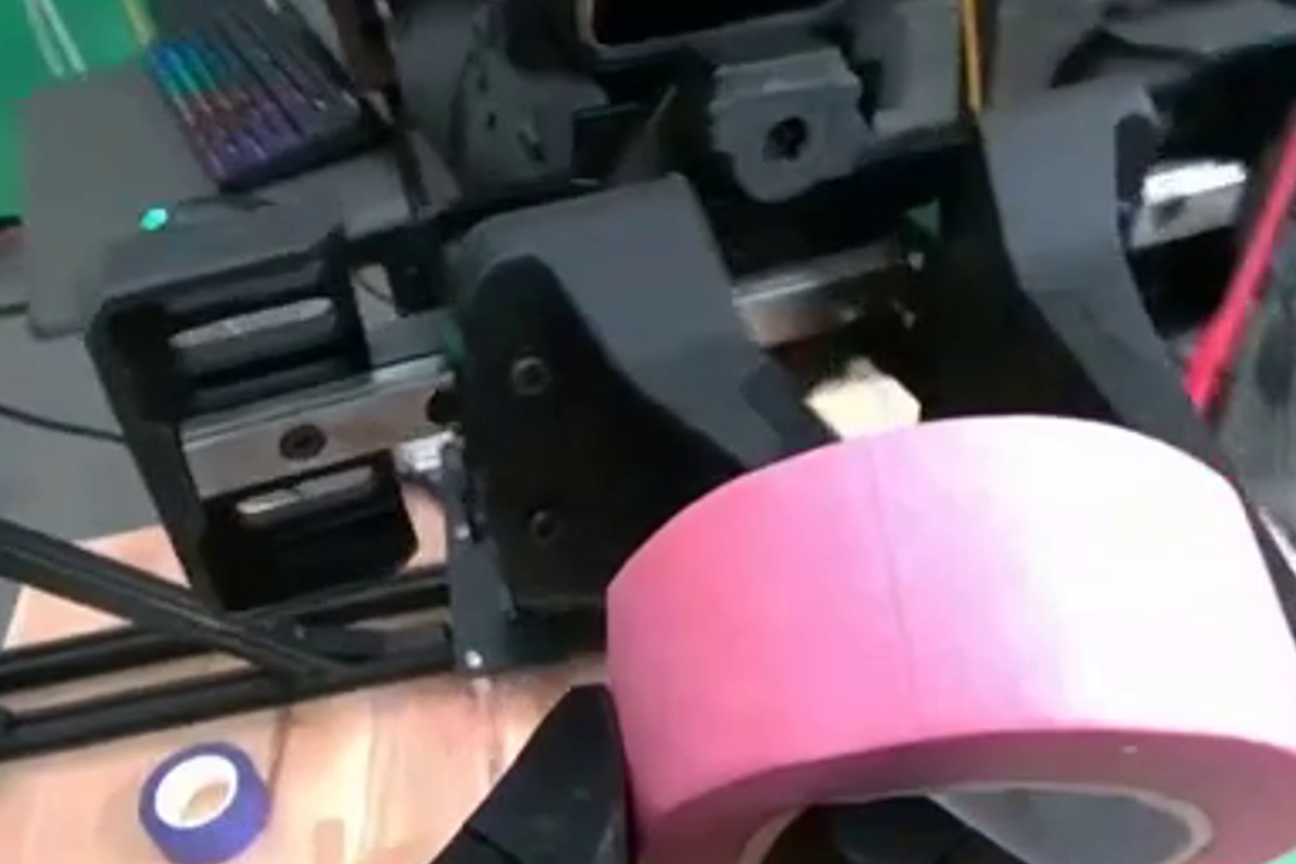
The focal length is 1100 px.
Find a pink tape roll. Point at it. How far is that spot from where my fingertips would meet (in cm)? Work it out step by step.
Where the fingertips would meet: pixel (696, 730), depth ~ 10.9 cm
Pink tape roll: pixel (950, 612), depth ~ 7.6 cm
Forward = object depth - fingertip depth = 7.6 - 10.9 = -3.3 cm
Right of the fingertips ~ 1.5 cm
Down from the fingertips ~ -1.4 cm
Total distance = sqrt(forward**2 + right**2 + down**2) = sqrt((-3.3)**2 + 1.5**2 + (-1.4)**2) = 3.9 cm
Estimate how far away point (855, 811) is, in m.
0.078
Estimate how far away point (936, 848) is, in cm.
7.1
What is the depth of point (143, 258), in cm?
13.4
